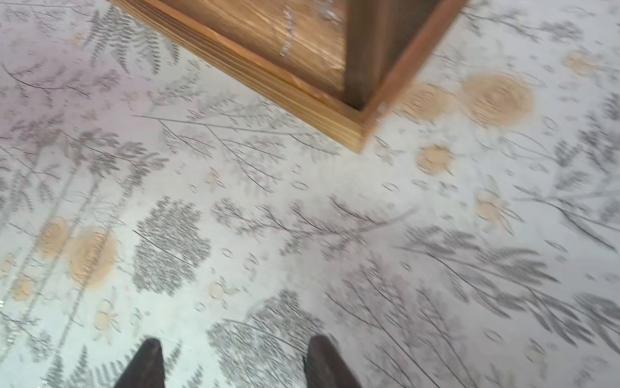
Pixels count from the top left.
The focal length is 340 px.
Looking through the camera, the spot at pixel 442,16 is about 23 cm away.
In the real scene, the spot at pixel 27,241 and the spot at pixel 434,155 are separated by 30 cm, point to point.
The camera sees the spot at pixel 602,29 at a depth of 26 cm.
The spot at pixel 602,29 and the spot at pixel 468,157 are 12 cm apart.
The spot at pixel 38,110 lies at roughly 27 cm from the camera.
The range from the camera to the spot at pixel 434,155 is 24 cm.
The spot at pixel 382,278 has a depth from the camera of 22 cm.
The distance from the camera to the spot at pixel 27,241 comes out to 23 cm.
